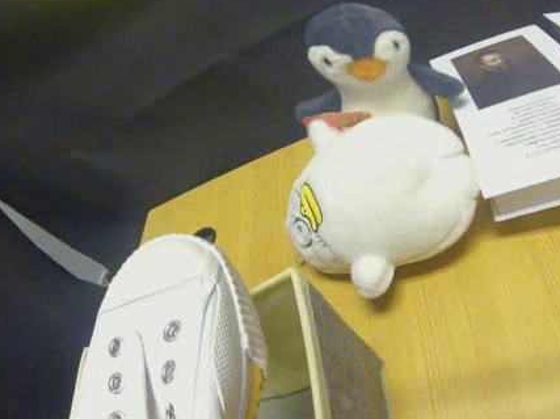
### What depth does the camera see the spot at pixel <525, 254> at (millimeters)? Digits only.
342

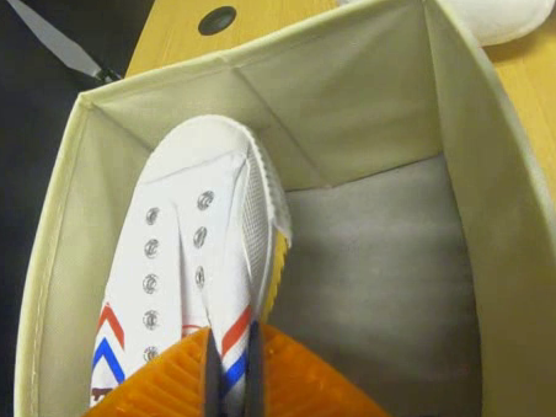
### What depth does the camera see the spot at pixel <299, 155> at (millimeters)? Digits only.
260

